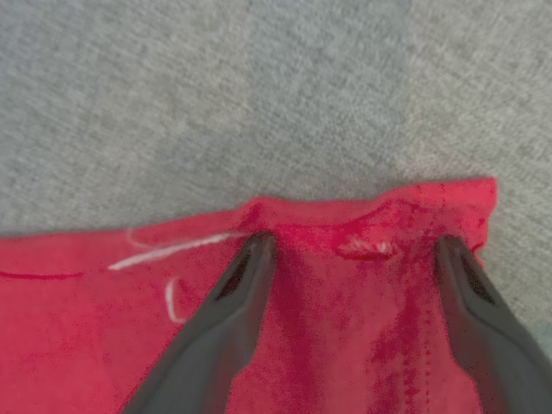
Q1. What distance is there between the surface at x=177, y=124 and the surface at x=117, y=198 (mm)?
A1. About 21 mm.

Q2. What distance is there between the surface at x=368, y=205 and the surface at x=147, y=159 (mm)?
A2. About 45 mm.

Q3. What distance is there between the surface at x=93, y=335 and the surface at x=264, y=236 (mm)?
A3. About 50 mm.

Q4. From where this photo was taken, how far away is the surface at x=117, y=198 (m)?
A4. About 0.092 m.

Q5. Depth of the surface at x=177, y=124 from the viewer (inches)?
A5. About 3.3 in.

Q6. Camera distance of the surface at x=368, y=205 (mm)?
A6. About 80 mm.

